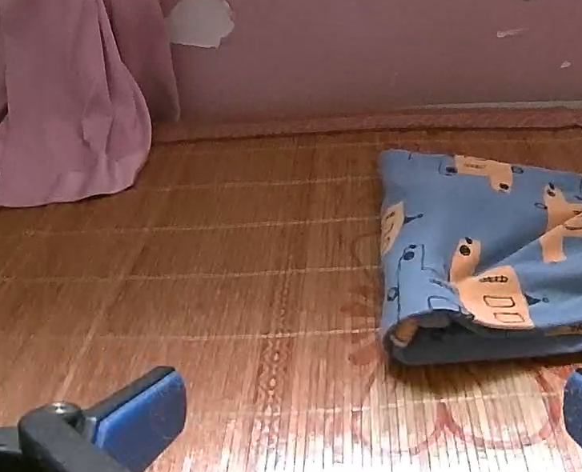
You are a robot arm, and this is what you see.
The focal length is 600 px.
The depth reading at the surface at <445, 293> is 29.4cm.
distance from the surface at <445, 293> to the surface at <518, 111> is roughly 36.5cm
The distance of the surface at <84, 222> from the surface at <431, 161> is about 28.3cm.
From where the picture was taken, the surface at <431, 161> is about 42.7cm away.
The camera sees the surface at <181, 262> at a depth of 41.1cm.
